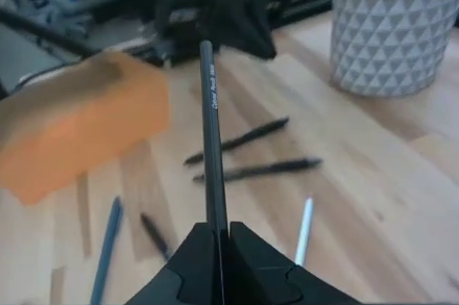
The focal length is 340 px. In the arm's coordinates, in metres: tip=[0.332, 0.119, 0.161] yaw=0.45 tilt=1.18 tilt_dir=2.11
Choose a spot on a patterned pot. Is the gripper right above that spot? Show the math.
Patterned pot: pixel (391, 25)
Spot straight below the gripper: below the image
Error right in the image ≈ 0.198 m
Error up in the image ≈ 0.313 m
Image right, in the arm's axes = (cos(yaw), sin(yaw)) = (cos(0.45), sin(0.45)) = (0.900, 0.435)
Image up, in the arm's axes = (-sin(yaw), cos(yaw)) = (-0.435, 0.900)
Move = error right × image right + error up × image up = 0.198 × (0.900, 0.435) + 0.313 × (-0.435, 0.900) = (0.042, 0.368) m
New position = tip + move = (0.332, 0.119) + (0.042, 0.368) = (0.374, 0.487) m
Distance to move = √(0.042² + 0.368²) = 0.370 m
Lined up (within 0.02 m)? 0.370 ≥ 0.02, so no
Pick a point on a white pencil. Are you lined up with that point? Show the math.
White pencil: pixel (304, 236)
Spot straight below the gripper: below the image
Error right in the image ≈ 0.062 m
Error up in the image ≈ 0.119 m
Image right, in the arm's axes = (cos(yaw), sin(yaw)) = (cos(0.45), sin(0.45)) = (0.900, 0.435)
Image up, in the arm's axes = (-sin(yaw), cos(yaw)) = (-0.435, 0.900)
Move = error right × image right + error up × image up = 0.062 × (0.900, 0.435) + 0.119 × (-0.435, 0.900) = (0.004, 0.134) m
New position = tip + move = (0.332, 0.119) + (0.004, 0.134) = (0.336, 0.253) m
Distance to move = √(0.004² + 0.134²) = 0.134 m
Lined up (within 0.02 m)? 0.134 ≥ 0.02, so no
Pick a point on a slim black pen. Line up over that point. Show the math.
Slim black pen: pixel (262, 131)
Spot straight below the gripper: below the image
Error right in the image ≈ 0.049 m
Error up in the image ≈ 0.282 m
Image right, in the arm's axes = (cos(yaw), sin(yaw)) = (cos(0.45), sin(0.45)) = (0.900, 0.435)
Image up, in the arm's axes = (-sin(yaw), cos(yaw)) = (-0.435, 0.900)
Move = error right × image right + error up × image up = 0.049 × (0.900, 0.435) + 0.282 × (-0.435, 0.900) = (-0.079, 0.275) m
New position = tip + move = (0.332, 0.119) + (-0.079, 0.275) = (0.253, 0.394) m
Distance to move = √((-0.079)² + 0.275²) = 0.286 m
Lined up already (within 0.02 m)? 0.286 ≥ 0.02, so no
